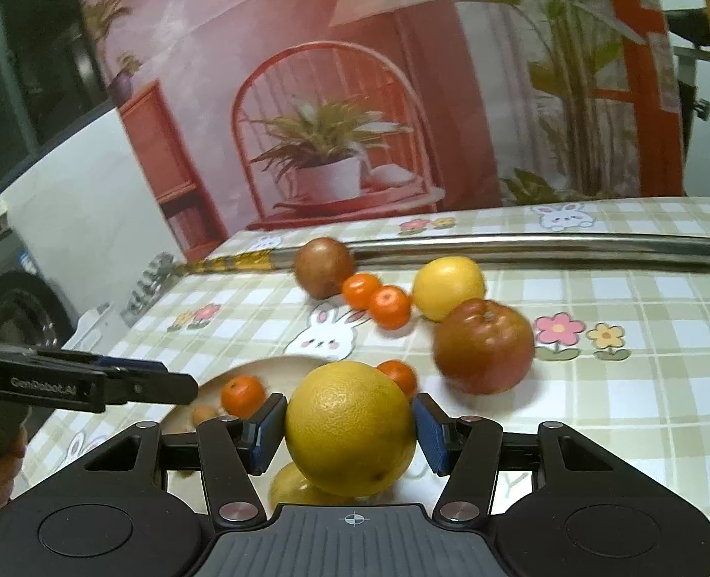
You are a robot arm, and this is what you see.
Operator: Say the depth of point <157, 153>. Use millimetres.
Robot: 825
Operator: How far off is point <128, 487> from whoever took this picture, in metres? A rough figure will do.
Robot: 0.05
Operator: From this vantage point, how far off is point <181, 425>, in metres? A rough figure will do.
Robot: 0.27
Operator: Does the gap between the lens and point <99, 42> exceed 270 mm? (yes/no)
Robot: Yes.
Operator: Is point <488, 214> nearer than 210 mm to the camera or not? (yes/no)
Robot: No.
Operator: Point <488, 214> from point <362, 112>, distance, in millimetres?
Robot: 338
